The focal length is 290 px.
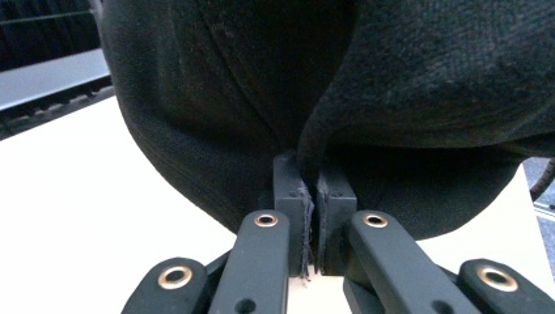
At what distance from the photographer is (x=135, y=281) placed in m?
0.22

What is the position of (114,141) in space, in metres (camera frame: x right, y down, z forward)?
(-0.218, -0.021, 0.377)

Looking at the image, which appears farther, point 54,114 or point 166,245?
point 54,114

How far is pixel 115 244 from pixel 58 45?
1.91 meters

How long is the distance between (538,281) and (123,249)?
351 mm

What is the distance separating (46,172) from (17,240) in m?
0.10

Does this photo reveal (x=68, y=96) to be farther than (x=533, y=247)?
Yes

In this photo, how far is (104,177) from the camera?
319 mm

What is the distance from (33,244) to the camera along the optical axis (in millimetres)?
247

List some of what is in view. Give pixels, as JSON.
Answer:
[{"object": "cloth", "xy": [393, 79]}]

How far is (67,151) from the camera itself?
0.36 metres

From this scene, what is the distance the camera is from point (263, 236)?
0.07m

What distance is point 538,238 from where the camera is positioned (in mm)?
273

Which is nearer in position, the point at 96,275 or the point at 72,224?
the point at 96,275

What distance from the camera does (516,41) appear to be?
7.0 cm

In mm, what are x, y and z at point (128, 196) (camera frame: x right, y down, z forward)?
(-156, 42, 297)

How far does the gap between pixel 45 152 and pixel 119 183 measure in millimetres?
128

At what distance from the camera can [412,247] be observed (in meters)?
0.06
